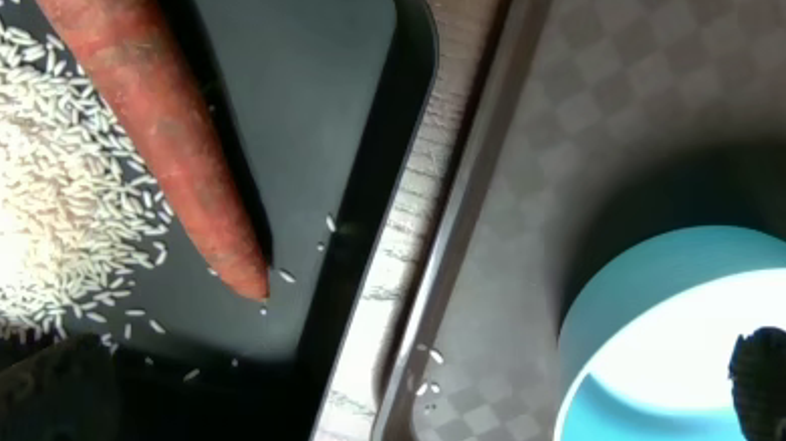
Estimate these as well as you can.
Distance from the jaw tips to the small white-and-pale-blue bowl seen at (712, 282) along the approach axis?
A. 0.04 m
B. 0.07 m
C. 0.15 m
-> B
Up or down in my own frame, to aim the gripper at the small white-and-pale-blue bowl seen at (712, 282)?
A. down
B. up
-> A
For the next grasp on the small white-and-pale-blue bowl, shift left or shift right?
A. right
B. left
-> A
